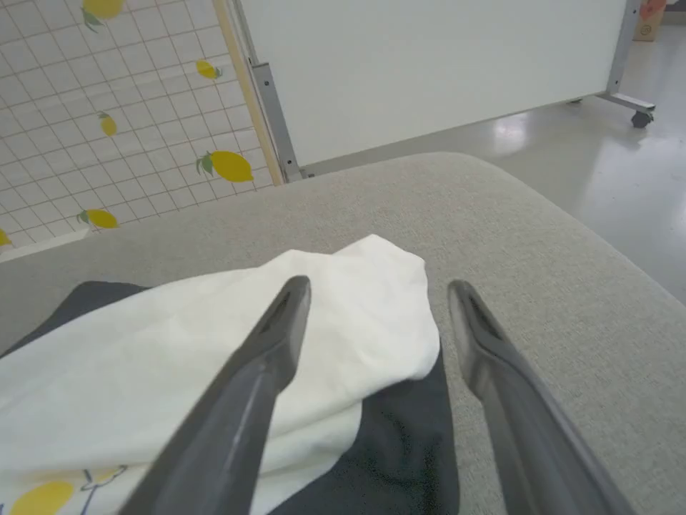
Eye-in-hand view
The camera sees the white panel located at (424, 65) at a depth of 103.0 cm.
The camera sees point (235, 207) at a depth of 40.3 cm.
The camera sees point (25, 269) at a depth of 36.9 cm.
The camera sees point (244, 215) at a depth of 38.4 cm.
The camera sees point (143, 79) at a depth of 73.8 cm.
